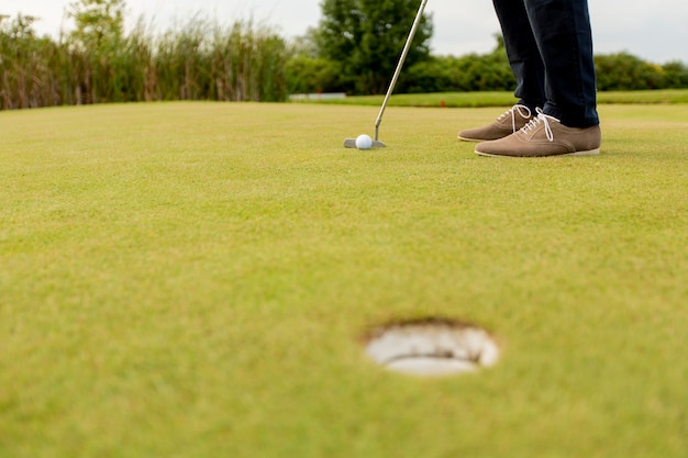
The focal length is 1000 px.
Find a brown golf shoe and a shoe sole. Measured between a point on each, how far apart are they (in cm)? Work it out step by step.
Brown golf shoe: at (545, 141), depth ≈ 230.6 cm
Shoe sole: at (555, 155), depth ≈ 231.0 cm
Offset across the image ≈ 4.0 cm
Depth offset = 231.0 − 230.6 = 0.4 cm
Total distance = √(offset across the image² + depth offset²) = √(4.0² + 0.4²) = 4.0 cm
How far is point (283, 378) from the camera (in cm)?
125.5
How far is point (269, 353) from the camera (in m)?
1.29
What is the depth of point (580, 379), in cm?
125.0
